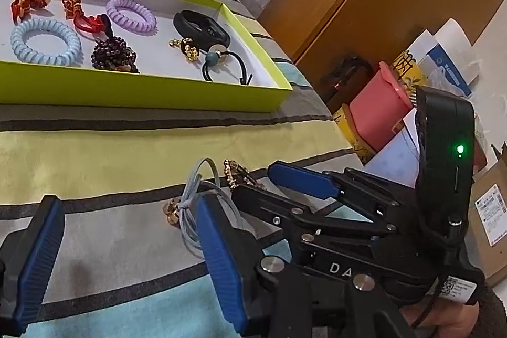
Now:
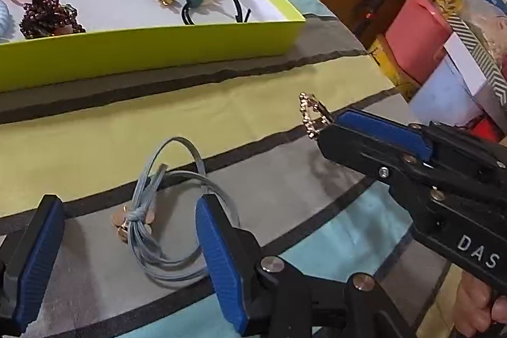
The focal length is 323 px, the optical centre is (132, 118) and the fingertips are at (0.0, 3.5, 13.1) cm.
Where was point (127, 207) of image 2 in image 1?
[174, 201]
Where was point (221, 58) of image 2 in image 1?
[227, 109]
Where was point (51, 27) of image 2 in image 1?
[117, 63]
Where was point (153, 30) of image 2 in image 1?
[185, 81]
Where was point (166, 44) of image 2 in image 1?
[191, 92]
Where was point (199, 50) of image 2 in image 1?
[213, 100]
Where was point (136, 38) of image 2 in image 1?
[172, 84]
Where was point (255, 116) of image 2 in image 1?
[249, 155]
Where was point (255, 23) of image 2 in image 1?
[255, 86]
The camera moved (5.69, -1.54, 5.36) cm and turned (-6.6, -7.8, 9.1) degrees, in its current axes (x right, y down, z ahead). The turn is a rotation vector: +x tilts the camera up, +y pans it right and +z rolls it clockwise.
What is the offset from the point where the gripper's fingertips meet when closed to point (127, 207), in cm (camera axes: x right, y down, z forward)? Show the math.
Same point in image 1: (174, 201)
Lens distortion: small
Corrected for the turn = (174, 201) rotated by (6.6, 7.8, -9.1) degrees = (228, 153)
Disparity in x = 228 − 127 = 101 px
Pixels from centre = 228 − 132 = 96 px
Depth = (focal length × move right − pixels from centre × move ahead) / disparity = (323 × 5.69 − 96 × 5.36) / 101 = (1837.87 − 514.56) / 101 = 1323.31 / 101 = 13.1 cm
Right of the camera = (x − centre x) × depth / focal length = (127 − 132) × 13.1 / 323 = -0.2 cm
Down from the camera = (y − centre y) × depth / focal length = (207 − 118) × 13.1 / 323 = 3.6 cm
From the fingertips = (right, down, depth) − fingertips = (-0.2, 3.6, 13.1) − (0.0, 3.5, 13.1) = (-0.2, 0.1, 0.0) cm
Between the fingers? yes
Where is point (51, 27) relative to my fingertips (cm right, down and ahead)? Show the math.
Same point in image 1: (117, 63)
Lens distortion: small
Corrected for the turn = (117, 63) rotated by (6.6, 7.8, -9.1) degrees = (149, 23)
Disparity in x = 149 − 51 = 98 px
Pixels from centre = 149 − 132 = 17 px
Depth = (focal length × move right − pixels from centre × move ahead) / disparity = (323 × 5.69 − 17 × 5.36) / 98 = (1837.87 − 91.12) / 98 = 1746.75 / 98 = 17.8 cm
Right of the camera ≈ -4.7 cm
Down from the camera ≈ -5.3 cm
From the fingertips = (right, down, depth) − fingertips = (-4.7, -5.3, 17.8) − (0.0, 3.5, 13.1) = (-4.7, -8.8, 4.7) cm
Between the fingers? no
